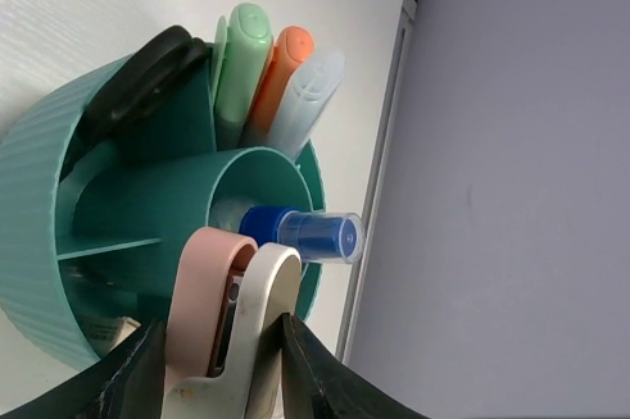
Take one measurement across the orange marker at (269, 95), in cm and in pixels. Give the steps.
Real size ≈ 4.8 cm
Endpoints: (247, 140), (303, 28)
Size in the image = √((303 − 247)² + (140 − 28)²) = 125 px
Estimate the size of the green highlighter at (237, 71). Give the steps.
Real size ≈ 5.2 cm
Endpoints: (216, 135), (259, 7)
Size in the image = √((259 − 216)² + (135 − 7)²) = 135 px
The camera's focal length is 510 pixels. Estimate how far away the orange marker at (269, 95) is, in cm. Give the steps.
Depth = focal length × real size / size in the image = 510 × 4.8 / 125 = 19.6 cm
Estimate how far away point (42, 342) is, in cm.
19.9
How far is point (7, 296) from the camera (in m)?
0.198
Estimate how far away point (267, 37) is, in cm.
18.0
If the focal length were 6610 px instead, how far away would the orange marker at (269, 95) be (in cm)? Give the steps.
Depth = focal length × real size / size in the image = 6610 × 4.8 / 125 = 253.8 cm
